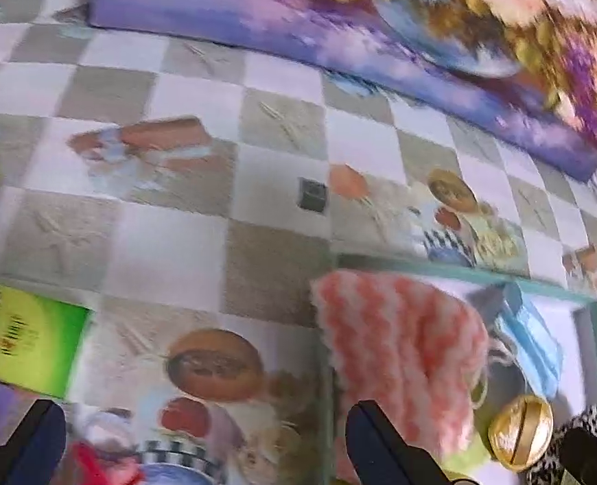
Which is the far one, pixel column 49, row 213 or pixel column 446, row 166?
Pixel column 446, row 166
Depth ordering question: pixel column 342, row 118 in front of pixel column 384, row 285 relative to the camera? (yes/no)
No
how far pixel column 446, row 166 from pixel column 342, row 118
0.102 m
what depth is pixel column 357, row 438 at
0.106 m
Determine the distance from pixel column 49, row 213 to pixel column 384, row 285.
0.194 m
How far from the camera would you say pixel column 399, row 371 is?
0.192 m
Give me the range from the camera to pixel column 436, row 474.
0.080 m
